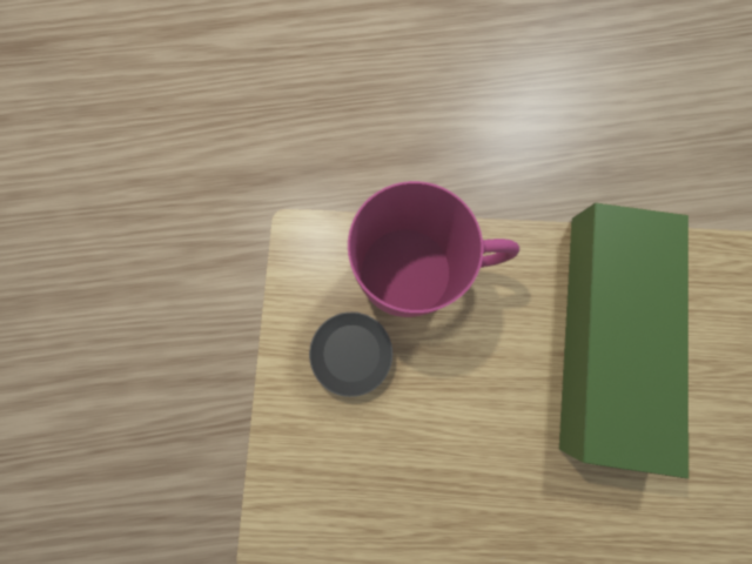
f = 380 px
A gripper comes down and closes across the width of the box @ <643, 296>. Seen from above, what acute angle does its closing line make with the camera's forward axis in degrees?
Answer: ~82 degrees
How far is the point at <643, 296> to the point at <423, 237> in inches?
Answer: ~7.2 in
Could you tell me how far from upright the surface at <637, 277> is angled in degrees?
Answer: ~90 degrees
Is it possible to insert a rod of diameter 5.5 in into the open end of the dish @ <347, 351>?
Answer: No
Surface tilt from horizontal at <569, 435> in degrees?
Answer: ~90 degrees
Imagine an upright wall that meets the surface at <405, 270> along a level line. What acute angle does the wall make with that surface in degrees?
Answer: ~90 degrees
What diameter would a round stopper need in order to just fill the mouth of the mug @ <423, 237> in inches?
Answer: ~3.5 in
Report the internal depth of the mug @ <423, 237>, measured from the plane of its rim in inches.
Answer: ~3.5 in
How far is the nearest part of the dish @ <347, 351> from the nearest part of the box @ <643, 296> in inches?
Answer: ~5.9 in
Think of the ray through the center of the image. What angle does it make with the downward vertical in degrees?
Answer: ~10 degrees
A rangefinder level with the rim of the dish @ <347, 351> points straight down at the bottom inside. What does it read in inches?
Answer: ~0.4 in
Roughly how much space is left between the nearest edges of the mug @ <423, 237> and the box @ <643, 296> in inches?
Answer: ~2.6 in
